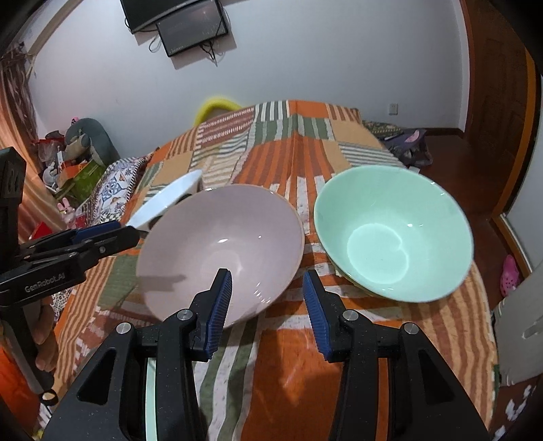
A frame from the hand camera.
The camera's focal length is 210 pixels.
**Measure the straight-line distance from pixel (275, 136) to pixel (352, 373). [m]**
Around 0.473 m.

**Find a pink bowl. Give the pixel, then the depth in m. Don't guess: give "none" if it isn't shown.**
(217, 244), 0.233 m

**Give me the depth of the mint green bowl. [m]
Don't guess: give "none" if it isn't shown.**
Around 0.181 m.

